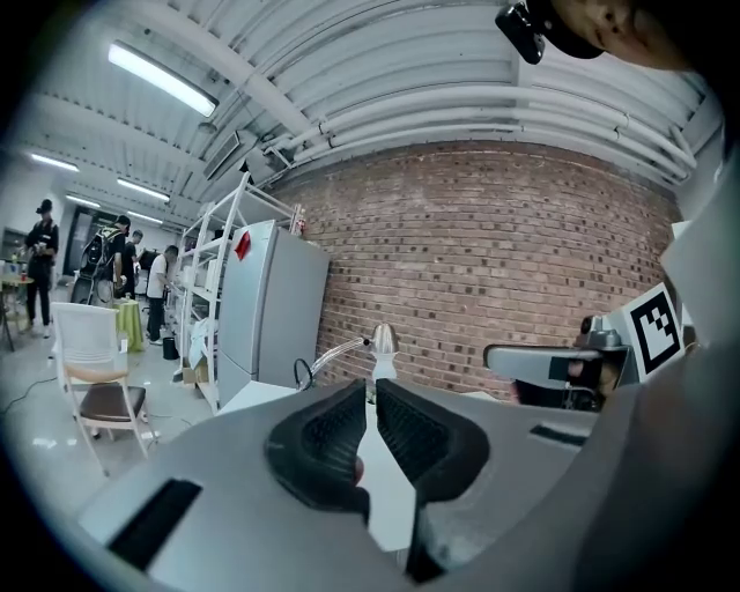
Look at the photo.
**Question:** Which sits in front relative to the camera, the surface at (x=384, y=249) or the surface at (x=256, y=348)?
**Answer:** The surface at (x=256, y=348)

**Question:** Tell me the distance from the camera to the surface at (x=340, y=201).
**Answer:** 146 centimetres

**Question:** Estimate the depth separation of the surface at (x=302, y=190) relative to the surface at (x=448, y=162).
**Answer:** 62 centimetres

**Question:** What's the distance from my viewpoint to the surface at (x=290, y=305)?
**Answer:** 104 centimetres

**Question:** Find the depth of the surface at (x=290, y=183).
**Answer:** 184 centimetres

**Question:** How far is it from the surface at (x=302, y=190) over to the surface at (x=290, y=183)?
**Answer:** 33 centimetres

